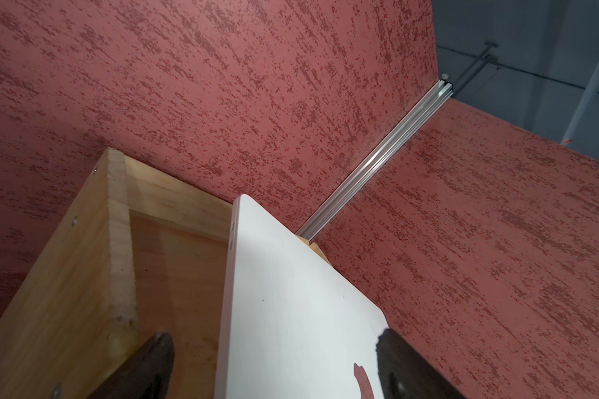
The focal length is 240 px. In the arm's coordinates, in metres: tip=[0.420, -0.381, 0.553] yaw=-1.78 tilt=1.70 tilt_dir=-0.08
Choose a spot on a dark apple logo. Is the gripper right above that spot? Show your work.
Dark apple logo: at (359, 371)
Spot straight below the gripper: (225, 388)
Gap right in the picture ≈ 0.127 m
Gap up in the picture ≈ 0.082 m
Picture right, in the arm's axes = (cos(yaw), sin(yaw)) = (cos(-1.78), sin(-1.78)) = (-0.208, -0.978)
Picture up, in the arm's axes = (-sin(yaw), cos(yaw)) = (0.978, -0.208)
Move = gap right × picture right + gap up × picture up = 0.127 × (-0.208, -0.978) + 0.082 × (0.978, -0.208) = (0.054, -0.141) m
Target = tip + move = (0.420, -0.381) + (0.054, -0.141) = (0.474, -0.522) m
Distance to move = √(0.054² + (-0.141)²) = 0.151 m
Lined up (within 0.02 m)? 0.151 ≥ 0.02, so no
